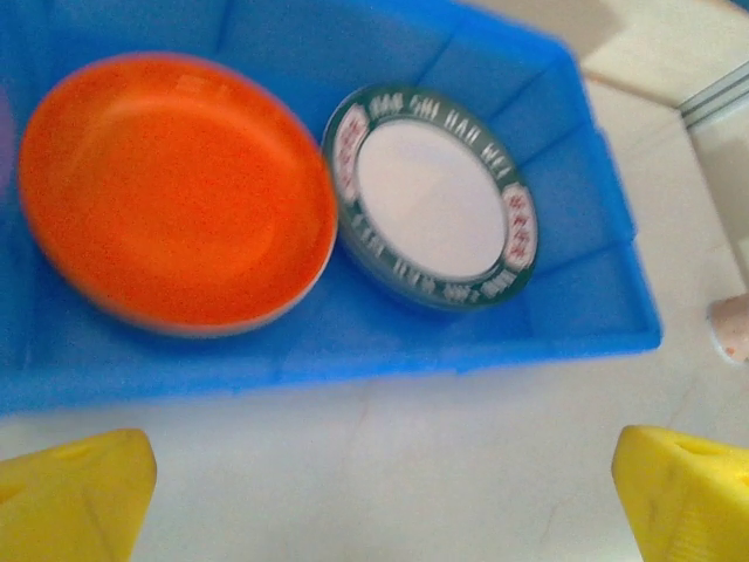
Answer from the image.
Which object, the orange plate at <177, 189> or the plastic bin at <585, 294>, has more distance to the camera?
plastic bin

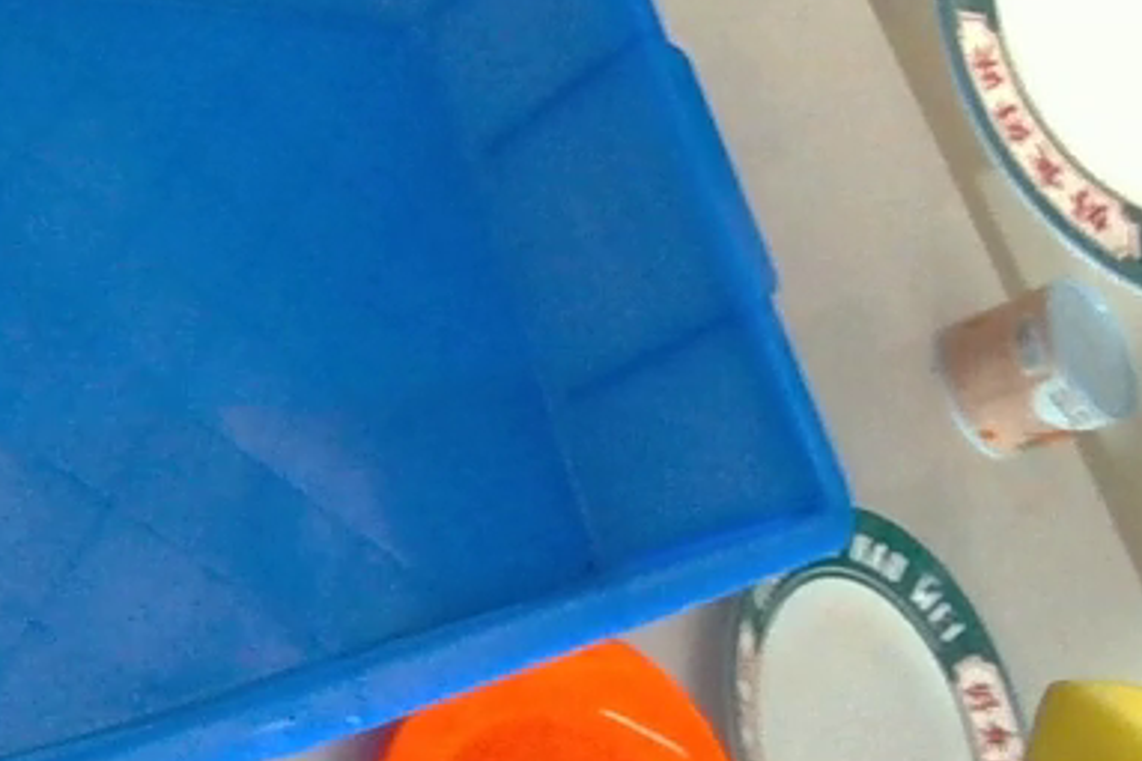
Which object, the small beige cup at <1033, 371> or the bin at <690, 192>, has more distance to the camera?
small beige cup

